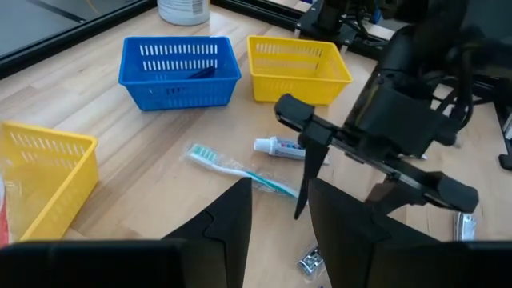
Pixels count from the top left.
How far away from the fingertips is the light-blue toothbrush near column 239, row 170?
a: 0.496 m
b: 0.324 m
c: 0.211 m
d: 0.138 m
c: 0.211 m
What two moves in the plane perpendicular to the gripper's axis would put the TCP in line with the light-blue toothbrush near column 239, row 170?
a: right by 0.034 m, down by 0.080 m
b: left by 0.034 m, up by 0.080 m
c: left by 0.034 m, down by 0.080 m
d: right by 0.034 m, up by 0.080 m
c: left by 0.034 m, down by 0.080 m
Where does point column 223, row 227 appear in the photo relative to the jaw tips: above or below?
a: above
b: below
b: below
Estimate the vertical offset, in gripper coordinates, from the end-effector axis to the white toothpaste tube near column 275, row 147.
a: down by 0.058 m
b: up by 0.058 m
a: down by 0.058 m
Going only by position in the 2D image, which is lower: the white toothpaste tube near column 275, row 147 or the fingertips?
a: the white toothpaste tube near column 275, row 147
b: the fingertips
b: the fingertips
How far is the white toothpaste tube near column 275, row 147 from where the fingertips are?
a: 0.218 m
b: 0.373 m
a: 0.218 m
